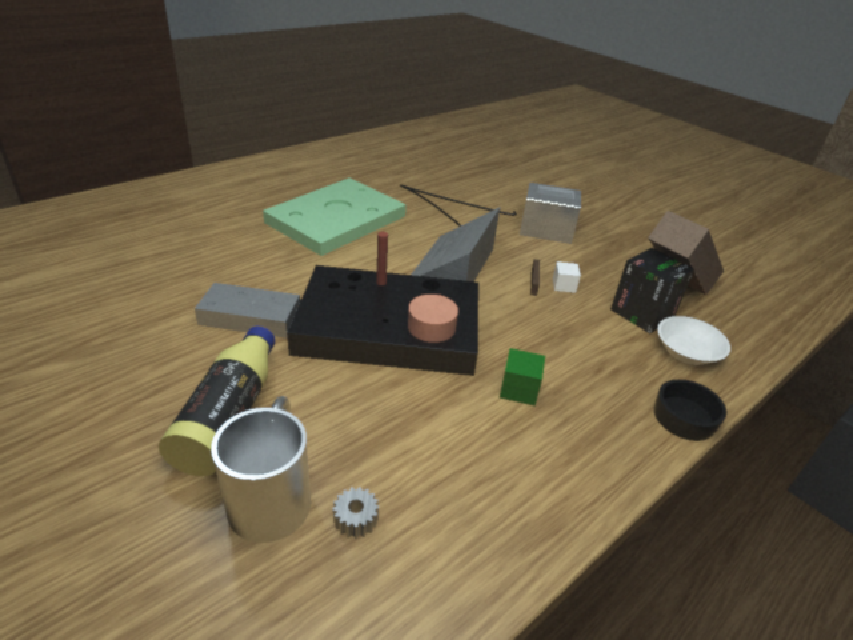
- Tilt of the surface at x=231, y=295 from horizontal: 0°
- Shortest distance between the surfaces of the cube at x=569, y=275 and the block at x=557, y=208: 4.0 in
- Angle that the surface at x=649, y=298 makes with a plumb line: 0°
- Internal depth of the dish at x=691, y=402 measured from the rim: 0.8 in
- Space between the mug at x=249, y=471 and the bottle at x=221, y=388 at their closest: 0.6 in
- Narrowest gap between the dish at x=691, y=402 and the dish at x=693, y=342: 1.7 in
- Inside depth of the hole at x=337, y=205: 0.2 in
